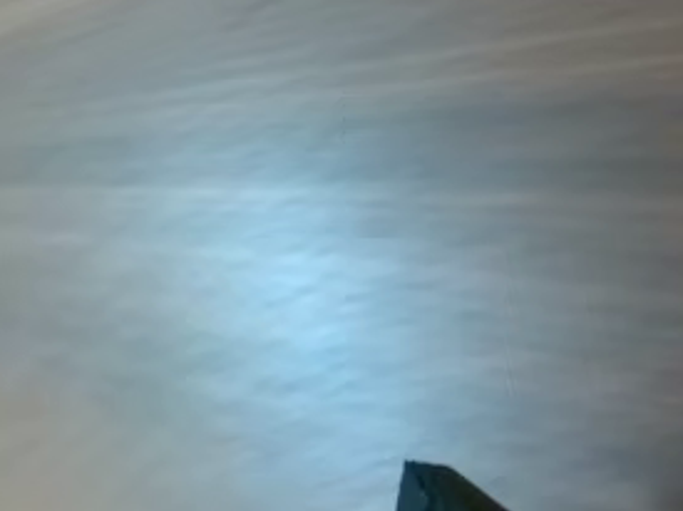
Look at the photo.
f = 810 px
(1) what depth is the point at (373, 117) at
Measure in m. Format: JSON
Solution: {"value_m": 0.15}
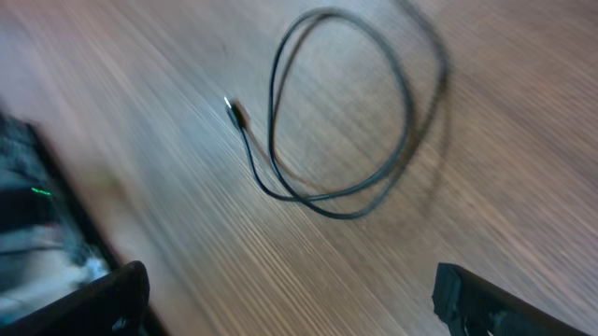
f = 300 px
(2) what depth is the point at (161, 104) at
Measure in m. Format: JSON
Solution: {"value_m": 0.29}
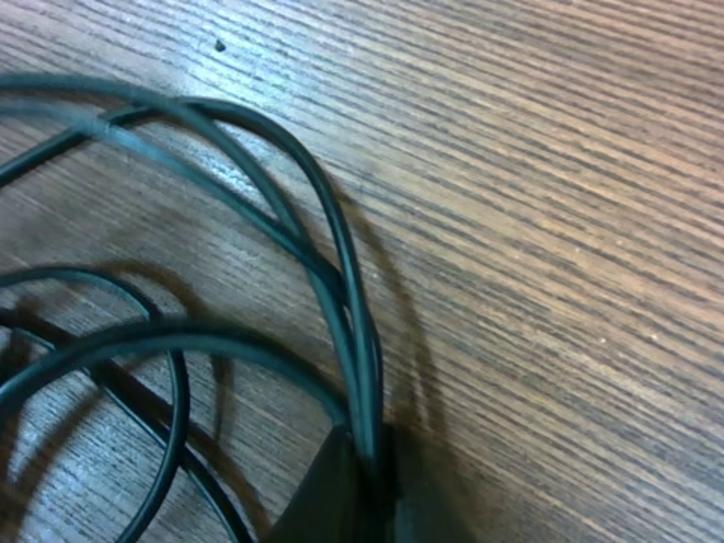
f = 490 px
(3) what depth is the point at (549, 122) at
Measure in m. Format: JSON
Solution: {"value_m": 0.10}
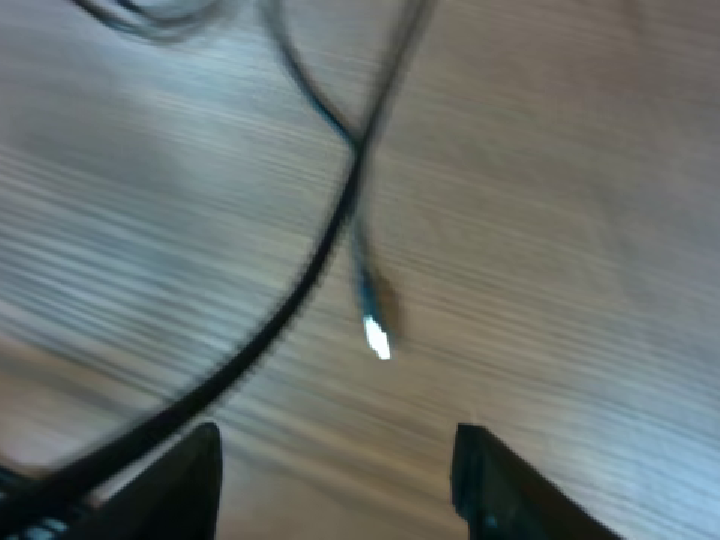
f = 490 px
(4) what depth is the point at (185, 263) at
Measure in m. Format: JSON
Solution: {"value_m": 0.24}
